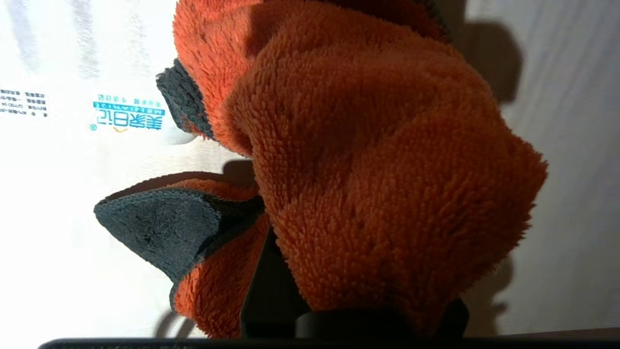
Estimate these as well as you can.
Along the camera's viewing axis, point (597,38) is 144 millimetres out.
